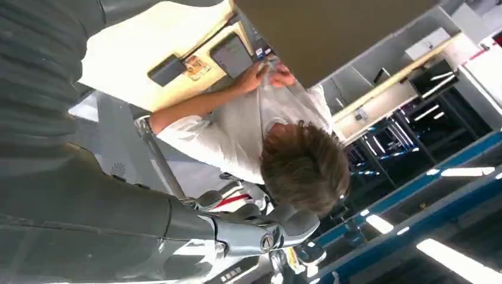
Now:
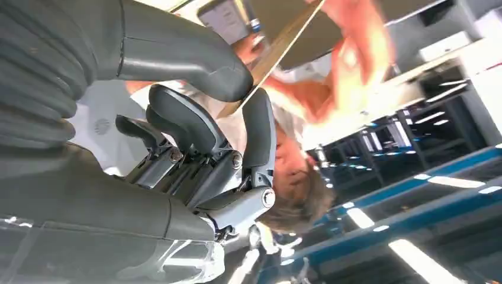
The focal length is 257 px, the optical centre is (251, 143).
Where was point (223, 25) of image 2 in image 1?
[232, 60]
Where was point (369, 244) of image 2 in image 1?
[394, 249]
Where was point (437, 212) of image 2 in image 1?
[456, 204]
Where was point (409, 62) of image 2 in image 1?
[397, 64]
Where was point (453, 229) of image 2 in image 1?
[477, 220]
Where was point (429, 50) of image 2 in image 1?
[413, 49]
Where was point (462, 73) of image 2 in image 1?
[450, 65]
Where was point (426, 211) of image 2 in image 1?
[445, 205]
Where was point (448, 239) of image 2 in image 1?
[474, 231]
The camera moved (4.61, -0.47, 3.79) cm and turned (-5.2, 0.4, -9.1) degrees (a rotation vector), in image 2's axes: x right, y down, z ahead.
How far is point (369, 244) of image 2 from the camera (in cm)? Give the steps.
In image 1: (394, 249)
Lens distortion: small
Without the rotation = (394, 249) rotated by (5.2, -0.4, 9.1) degrees = (371, 242)
Parallax in x = 371 - 369 = 2 px, too small to triangulate
Depth by eye ~ 367.6 cm
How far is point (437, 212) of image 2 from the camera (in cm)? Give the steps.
In image 1: (456, 204)
Lens distortion: small
Without the rotation = (456, 204) rotated by (5.2, -0.4, 9.1) degrees = (438, 210)
Parallax in y = 210 - 212 = -2 px, too small to triangulate
Depth by eye ~ 347.1 cm
